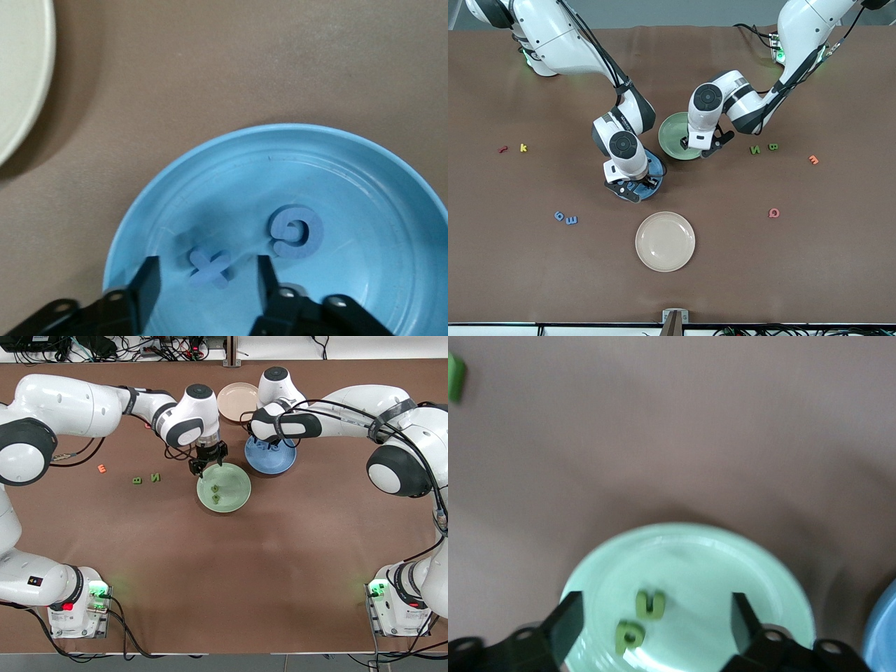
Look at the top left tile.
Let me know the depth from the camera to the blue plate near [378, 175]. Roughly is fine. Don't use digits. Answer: One hundred forty-nine millimetres.
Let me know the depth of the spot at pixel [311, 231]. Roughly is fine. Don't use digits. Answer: One hundred fifty-six millimetres.
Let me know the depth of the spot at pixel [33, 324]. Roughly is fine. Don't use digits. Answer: Ninety-five millimetres.
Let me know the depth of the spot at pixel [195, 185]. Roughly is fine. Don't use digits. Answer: One hundred fifty-six millimetres.
